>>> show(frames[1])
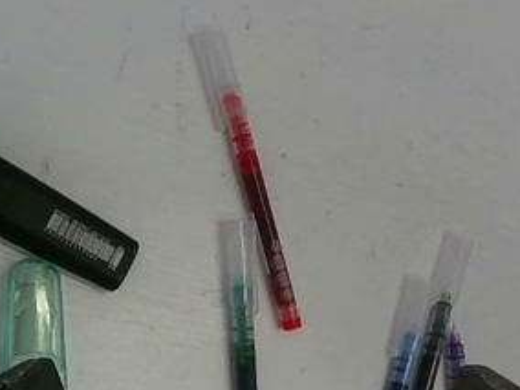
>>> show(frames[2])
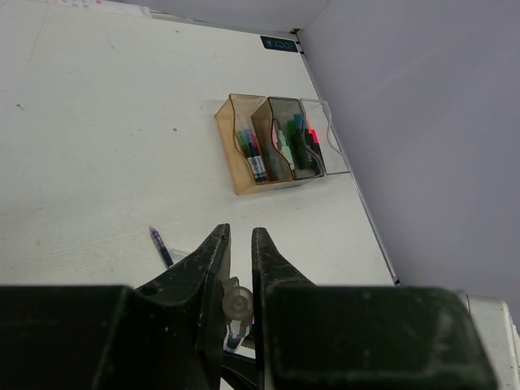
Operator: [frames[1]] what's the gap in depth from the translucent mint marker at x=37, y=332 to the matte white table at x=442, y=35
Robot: 0.140m
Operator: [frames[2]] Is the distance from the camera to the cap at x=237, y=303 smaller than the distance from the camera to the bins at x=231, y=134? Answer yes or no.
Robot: Yes
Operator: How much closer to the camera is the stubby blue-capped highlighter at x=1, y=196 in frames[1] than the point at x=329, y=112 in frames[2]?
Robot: 0.495m
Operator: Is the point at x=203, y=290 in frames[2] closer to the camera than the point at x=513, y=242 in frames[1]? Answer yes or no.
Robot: Yes
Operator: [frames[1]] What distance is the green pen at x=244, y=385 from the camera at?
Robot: 0.316m
